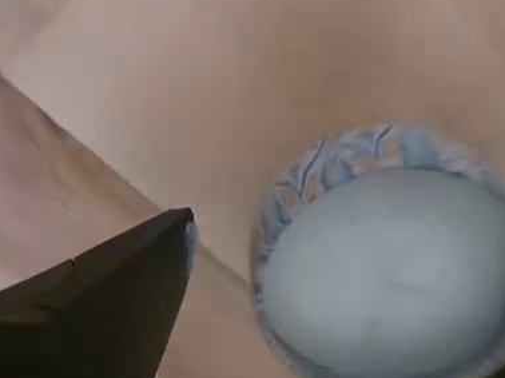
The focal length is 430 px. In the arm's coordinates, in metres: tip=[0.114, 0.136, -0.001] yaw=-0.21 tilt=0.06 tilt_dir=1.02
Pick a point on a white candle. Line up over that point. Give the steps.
White candle: pixel (392, 259)
Where the gripper would land: (356, 219)
Offset right in the image: about 0.004 m
Offset up in the image: about 0.003 m
Image right, in the arm's axes = (cos(yaw), sin(yaw)) = (cos(-0.21), sin(-0.21)) = (0.978, -0.208)
Image up, in the arm's axes = (-sin(yaw), cos(yaw)) = (0.208, 0.978)
Move = offset right * image right + offset up * image up = 0.004 * (0.978, -0.208) + 0.003 * (0.208, 0.978) = (0.005, 0.002) m
New position = tip + move = (0.114, 0.136) + (0.005, 0.002) = (0.119, 0.138) m
Distance to move = sqrt(0.005^2 + 0.002^2) = 0.005 m
Lined up already (within 0.02 m)? 0.005 < 0.02, so yes
